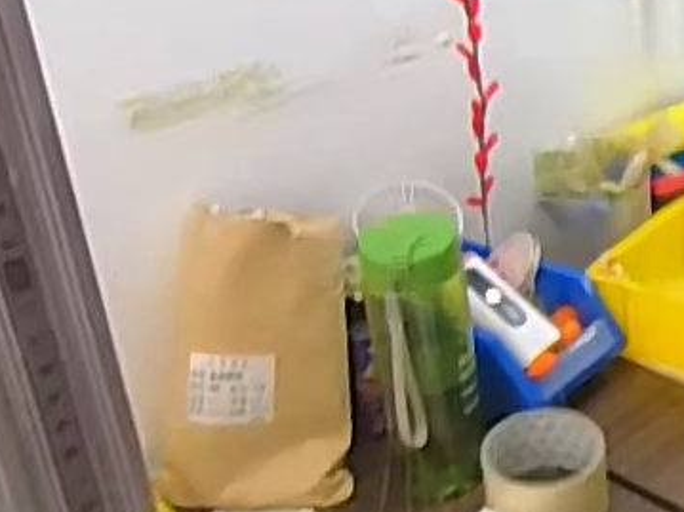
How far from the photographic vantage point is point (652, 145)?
0.909m

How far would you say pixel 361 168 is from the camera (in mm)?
882

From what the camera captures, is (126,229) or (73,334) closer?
(73,334)

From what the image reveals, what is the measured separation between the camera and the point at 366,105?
86.6 cm

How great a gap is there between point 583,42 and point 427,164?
0.219 meters

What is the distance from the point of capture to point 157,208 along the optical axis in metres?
0.816

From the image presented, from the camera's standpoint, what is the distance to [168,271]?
836mm

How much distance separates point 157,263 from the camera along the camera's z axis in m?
0.830

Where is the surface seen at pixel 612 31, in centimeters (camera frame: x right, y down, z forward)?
(26.3, -21.9, 100.1)

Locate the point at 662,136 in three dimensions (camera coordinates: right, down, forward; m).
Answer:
(0.284, -0.106, 0.912)

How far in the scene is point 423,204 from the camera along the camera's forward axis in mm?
889

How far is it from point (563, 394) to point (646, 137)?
0.834 feet

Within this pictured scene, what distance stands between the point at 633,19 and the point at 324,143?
1.183ft

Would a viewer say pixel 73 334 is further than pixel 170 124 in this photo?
No

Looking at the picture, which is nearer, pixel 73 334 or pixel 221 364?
pixel 73 334

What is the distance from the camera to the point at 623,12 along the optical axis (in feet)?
3.285

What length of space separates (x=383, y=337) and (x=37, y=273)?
424 mm

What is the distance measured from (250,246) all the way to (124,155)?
0.111 meters

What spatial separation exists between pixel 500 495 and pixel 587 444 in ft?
0.265

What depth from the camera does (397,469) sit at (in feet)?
2.545

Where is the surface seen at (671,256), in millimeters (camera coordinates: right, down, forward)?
(297, 2, 931)
